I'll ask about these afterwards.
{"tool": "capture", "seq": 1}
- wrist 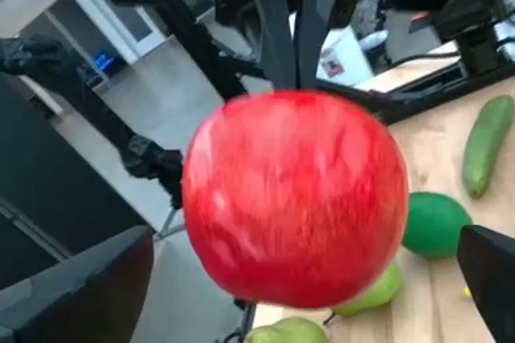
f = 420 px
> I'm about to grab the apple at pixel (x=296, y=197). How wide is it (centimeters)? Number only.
6.9
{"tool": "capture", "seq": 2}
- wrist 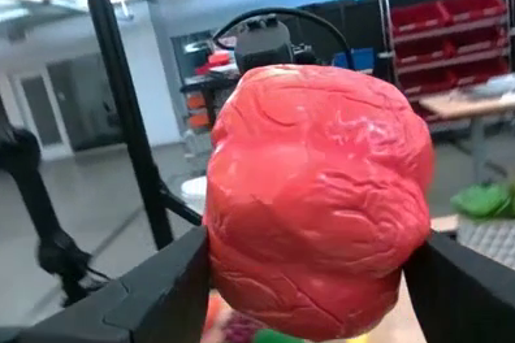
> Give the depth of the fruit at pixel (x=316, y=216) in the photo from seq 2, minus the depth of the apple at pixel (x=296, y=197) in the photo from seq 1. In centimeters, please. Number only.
-3.2
